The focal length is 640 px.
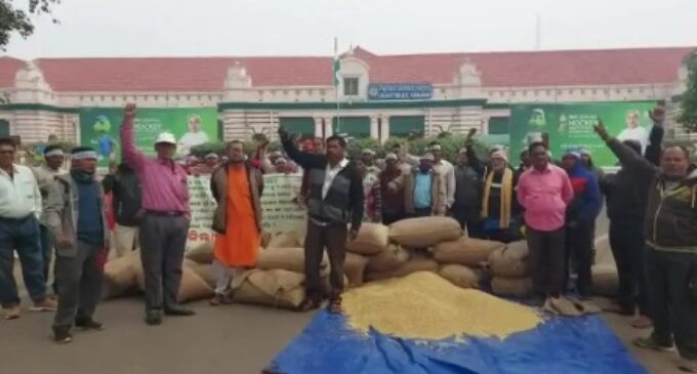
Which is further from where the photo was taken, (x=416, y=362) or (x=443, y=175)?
(x=443, y=175)

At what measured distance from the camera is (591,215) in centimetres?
551

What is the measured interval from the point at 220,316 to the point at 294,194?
2.16m

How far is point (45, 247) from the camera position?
5988mm

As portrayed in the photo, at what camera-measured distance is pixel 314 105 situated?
37031mm

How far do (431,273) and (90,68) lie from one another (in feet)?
122

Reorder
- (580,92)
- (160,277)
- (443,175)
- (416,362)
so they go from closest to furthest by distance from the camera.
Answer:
(416,362)
(160,277)
(443,175)
(580,92)

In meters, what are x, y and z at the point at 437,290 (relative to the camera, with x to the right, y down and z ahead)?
(0.74, 0.86, 5.34)

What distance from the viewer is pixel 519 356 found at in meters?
4.06

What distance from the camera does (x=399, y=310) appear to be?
15.9 feet

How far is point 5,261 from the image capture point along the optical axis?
525cm

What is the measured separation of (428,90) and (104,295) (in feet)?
107

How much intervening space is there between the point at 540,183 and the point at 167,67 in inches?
1428

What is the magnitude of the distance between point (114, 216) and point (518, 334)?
373 centimetres

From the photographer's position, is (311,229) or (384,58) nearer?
(311,229)

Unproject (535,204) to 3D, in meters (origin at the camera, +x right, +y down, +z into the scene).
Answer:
(1.51, 0.14, 5.21)

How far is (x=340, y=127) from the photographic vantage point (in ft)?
125

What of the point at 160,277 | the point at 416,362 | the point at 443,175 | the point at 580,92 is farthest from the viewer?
the point at 580,92

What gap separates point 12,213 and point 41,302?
2.94 ft

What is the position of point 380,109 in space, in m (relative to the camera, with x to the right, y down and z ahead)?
(1.91, -4.60, 37.97)

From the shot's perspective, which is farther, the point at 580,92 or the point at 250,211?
the point at 580,92

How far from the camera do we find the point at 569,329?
4.72 meters

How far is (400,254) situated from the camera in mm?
6070
